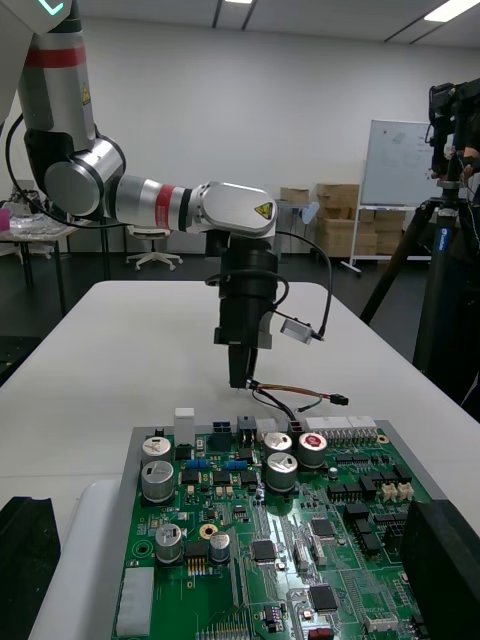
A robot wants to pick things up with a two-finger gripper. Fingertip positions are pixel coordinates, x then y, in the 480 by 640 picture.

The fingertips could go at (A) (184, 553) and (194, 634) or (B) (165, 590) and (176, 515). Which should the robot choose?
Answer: B

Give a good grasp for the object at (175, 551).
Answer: [[184, 609], [195, 504]]

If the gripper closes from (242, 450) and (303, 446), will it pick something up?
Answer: No

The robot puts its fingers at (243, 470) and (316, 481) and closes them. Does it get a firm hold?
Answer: Yes

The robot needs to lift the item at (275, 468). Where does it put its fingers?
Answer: [[257, 438], [296, 503]]

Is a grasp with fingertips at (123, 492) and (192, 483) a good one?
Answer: Yes

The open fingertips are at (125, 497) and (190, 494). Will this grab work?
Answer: Yes

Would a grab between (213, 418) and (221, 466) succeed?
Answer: Yes

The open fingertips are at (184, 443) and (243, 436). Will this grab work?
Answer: No

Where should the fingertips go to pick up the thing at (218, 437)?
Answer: [[214, 417], [234, 466]]

